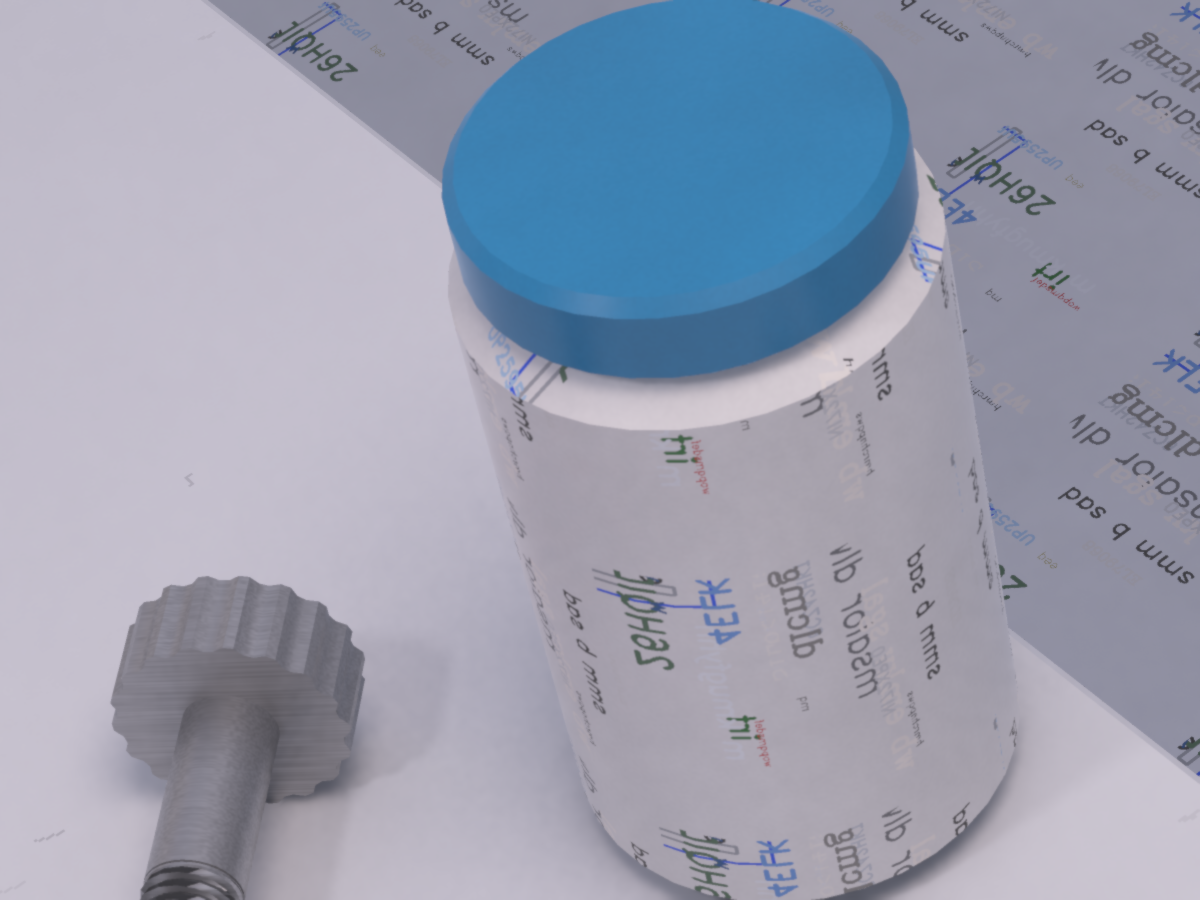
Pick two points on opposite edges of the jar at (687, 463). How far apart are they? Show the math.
Real size ~ 6.8 cm
Edge pixels: (506, 510), (971, 390)
Apparent size = sqrt((971 - 506)**2 + (510 - 390)**2) = 480 px
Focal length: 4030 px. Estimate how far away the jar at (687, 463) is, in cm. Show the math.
Depth = focal length * real size / apparent size = 4030 * 6.8 / 480 = 57.1 cm
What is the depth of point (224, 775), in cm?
61.7
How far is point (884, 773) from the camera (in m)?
0.590
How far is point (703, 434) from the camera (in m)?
0.535
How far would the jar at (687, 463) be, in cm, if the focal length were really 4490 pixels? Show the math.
Depth = focal length * real size / apparent size = 4490 * 6.8 / 480 = 63.6 cm
